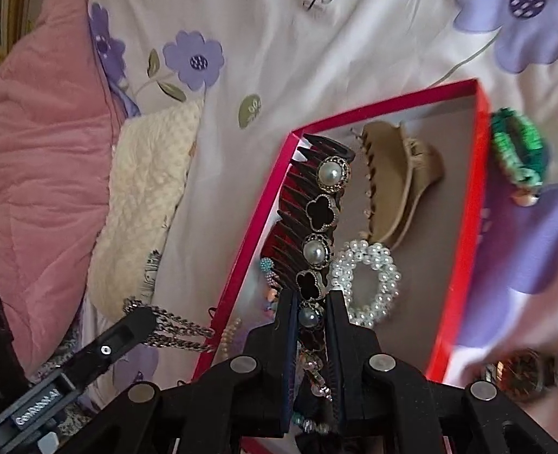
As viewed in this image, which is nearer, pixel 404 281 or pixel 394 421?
pixel 394 421

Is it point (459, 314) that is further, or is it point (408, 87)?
point (408, 87)

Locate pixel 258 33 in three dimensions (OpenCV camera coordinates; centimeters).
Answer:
(-3.7, -29.6, 45.3)

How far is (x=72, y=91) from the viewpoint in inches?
23.84

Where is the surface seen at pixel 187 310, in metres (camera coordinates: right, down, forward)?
(-0.117, 0.106, 0.404)

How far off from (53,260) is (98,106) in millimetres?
359

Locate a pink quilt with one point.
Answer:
[2,177]

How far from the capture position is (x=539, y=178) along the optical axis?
147 millimetres

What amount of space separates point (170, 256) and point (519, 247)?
0.478 m

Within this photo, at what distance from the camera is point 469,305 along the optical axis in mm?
162

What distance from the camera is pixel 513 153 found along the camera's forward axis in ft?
0.539

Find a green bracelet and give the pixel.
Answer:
(517, 147)

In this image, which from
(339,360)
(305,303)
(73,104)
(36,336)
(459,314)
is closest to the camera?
(339,360)

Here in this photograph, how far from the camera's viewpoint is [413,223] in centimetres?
20.9

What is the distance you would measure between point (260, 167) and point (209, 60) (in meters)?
0.306

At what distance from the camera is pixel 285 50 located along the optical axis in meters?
0.423

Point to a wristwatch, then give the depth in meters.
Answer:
(528, 375), 0.125 meters

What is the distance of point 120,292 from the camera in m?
0.489

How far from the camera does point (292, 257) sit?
130 millimetres

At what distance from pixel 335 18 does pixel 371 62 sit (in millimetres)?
105
